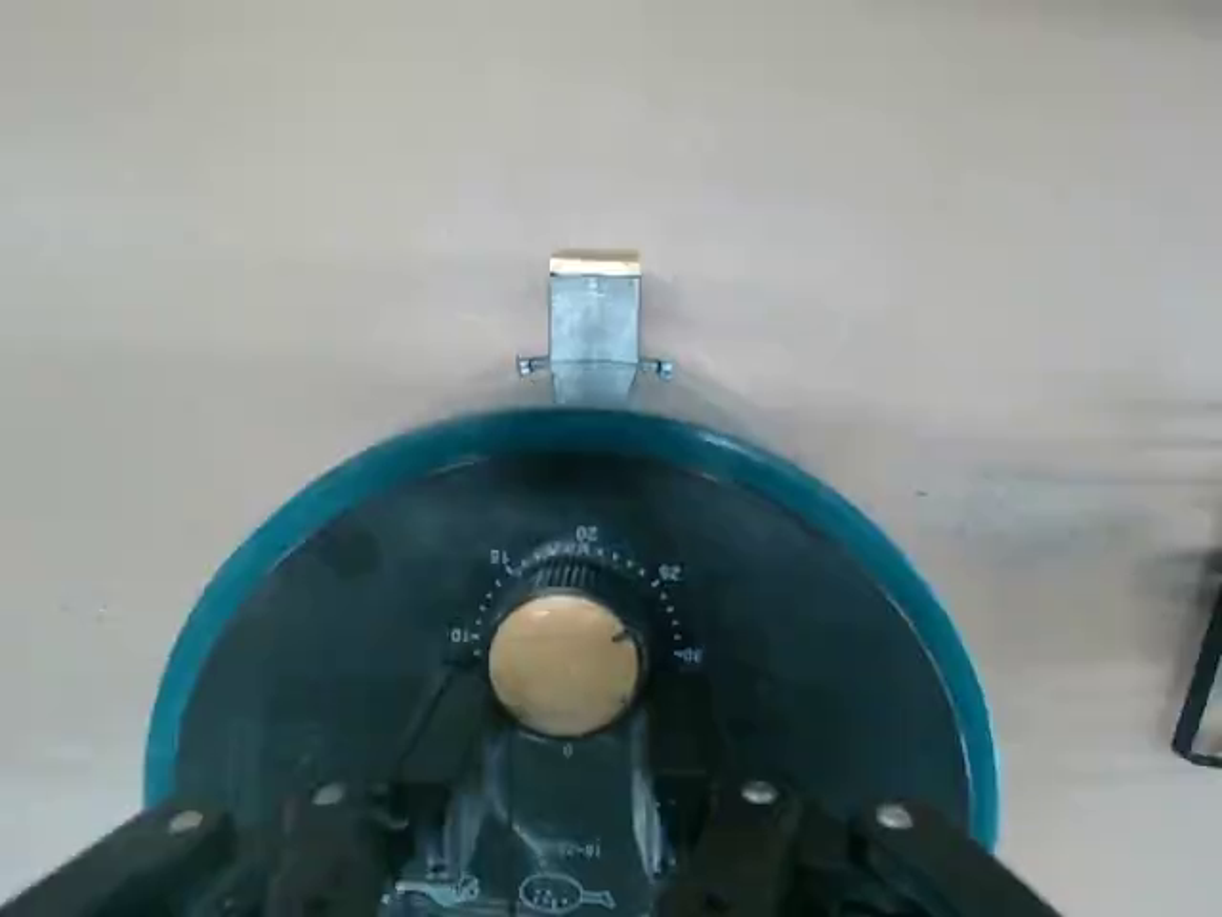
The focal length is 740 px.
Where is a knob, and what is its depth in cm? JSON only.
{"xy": [566, 658], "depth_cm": 14.9}
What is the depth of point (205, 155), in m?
0.403
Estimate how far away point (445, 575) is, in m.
0.166
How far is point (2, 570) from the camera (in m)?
0.446
